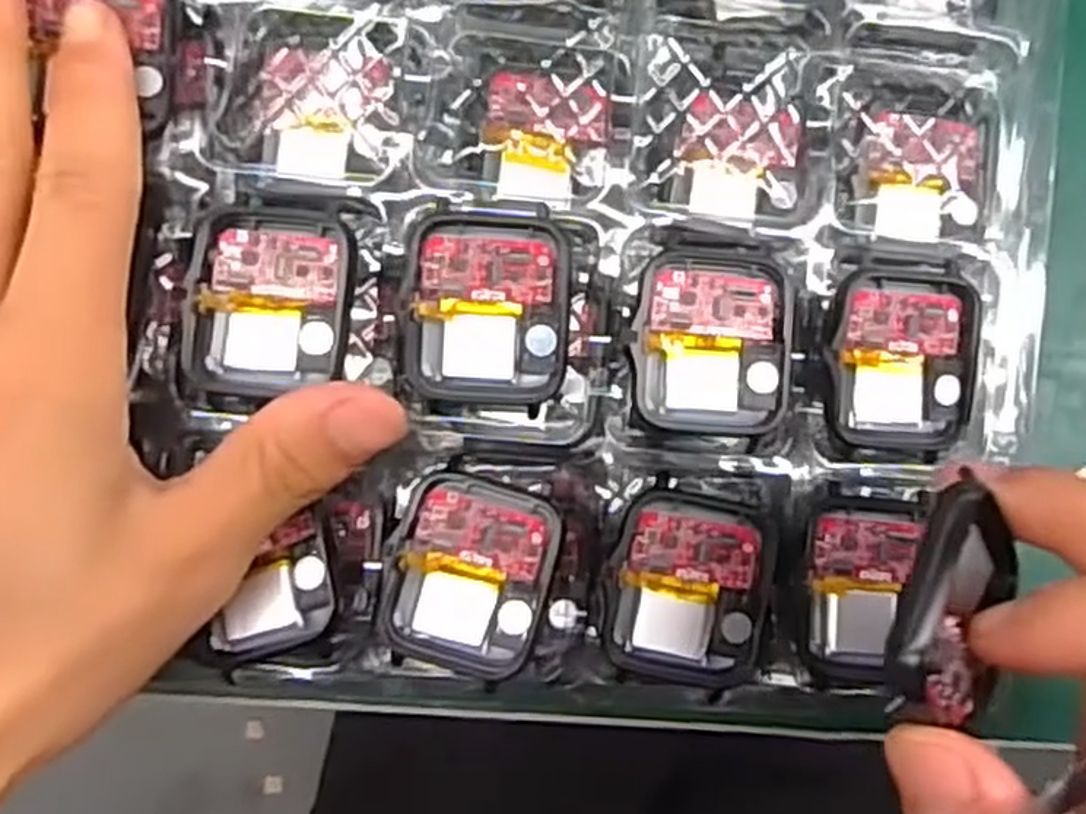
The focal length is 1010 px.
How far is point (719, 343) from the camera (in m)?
0.236
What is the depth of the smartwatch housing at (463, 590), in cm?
23.4
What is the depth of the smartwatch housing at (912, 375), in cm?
24.6
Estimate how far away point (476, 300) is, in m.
0.228
